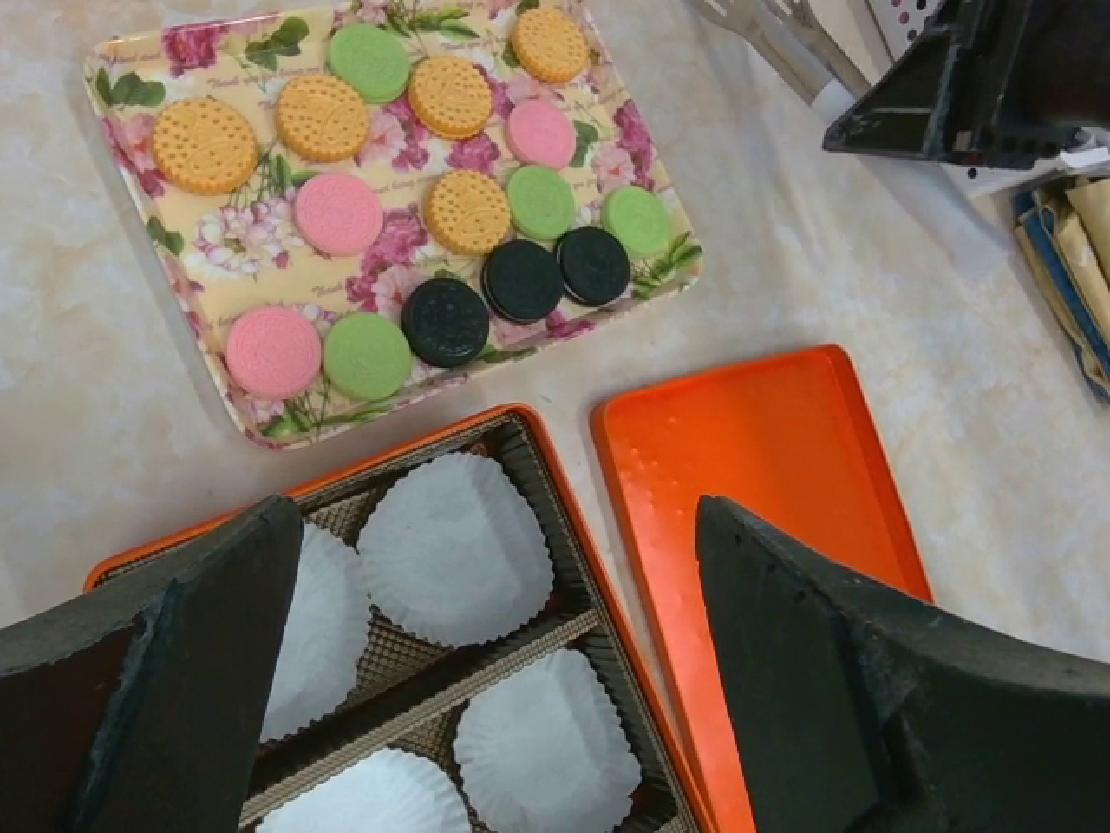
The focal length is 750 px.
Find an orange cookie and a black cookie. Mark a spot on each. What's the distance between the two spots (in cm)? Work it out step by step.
Orange cookie: at (203, 139), depth ≈ 35.7 cm
Black cookie: at (443, 316), depth ≈ 38.4 cm
Difference in the image plane ≈ 13.9 cm
Depth difference = 38.4 − 35.7 = 2.7 cm
Total distance = √(difference in the image plane² + depth difference²) = √(13.9² + 2.7²) = 14.2 cm
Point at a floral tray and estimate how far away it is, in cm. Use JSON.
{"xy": [240, 261], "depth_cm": 36.3}
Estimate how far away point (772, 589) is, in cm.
10.7
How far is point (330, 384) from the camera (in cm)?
36.8
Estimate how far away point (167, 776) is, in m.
0.090
